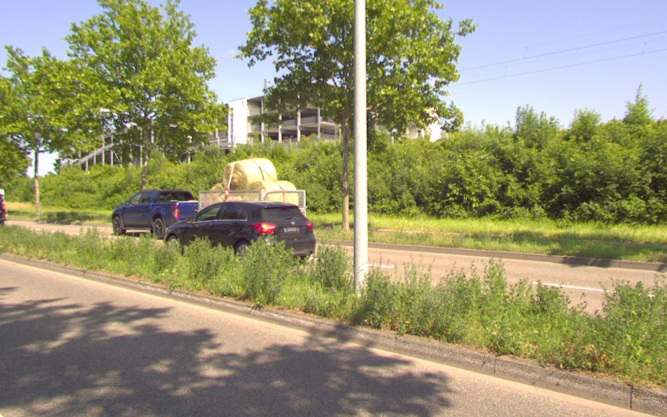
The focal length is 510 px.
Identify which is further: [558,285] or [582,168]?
[582,168]

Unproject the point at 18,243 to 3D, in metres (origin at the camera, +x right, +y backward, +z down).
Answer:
(-8.46, -13.86, 0.90)

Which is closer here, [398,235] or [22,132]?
[398,235]

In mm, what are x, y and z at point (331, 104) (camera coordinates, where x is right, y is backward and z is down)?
(-61, -17755, -3533)

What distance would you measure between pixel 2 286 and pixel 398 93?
1233cm

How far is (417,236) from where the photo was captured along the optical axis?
14973 mm

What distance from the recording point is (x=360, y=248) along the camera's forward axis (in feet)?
20.6

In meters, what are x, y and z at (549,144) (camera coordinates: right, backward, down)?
(12.39, -29.02, -3.61)

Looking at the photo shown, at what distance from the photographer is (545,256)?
464 inches

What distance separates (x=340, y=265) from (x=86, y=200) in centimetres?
6213

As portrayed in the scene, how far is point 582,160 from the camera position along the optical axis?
77.1 feet

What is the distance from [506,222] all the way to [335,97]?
10.5 metres

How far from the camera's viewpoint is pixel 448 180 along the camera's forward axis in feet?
92.9

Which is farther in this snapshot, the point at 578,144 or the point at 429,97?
the point at 578,144

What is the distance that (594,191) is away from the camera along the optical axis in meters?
23.3

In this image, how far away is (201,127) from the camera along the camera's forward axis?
86.2ft

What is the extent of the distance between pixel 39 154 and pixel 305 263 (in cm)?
3871

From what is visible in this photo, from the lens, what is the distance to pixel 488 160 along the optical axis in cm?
2839

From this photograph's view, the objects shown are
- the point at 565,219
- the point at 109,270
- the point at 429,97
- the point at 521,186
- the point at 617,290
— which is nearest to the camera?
the point at 617,290

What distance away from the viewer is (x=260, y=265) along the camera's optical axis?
6.83m

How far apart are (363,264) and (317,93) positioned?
13.2m

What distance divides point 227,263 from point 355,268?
2066mm

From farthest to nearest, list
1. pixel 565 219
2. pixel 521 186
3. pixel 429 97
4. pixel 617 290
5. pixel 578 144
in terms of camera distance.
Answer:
pixel 578 144 → pixel 521 186 → pixel 565 219 → pixel 429 97 → pixel 617 290
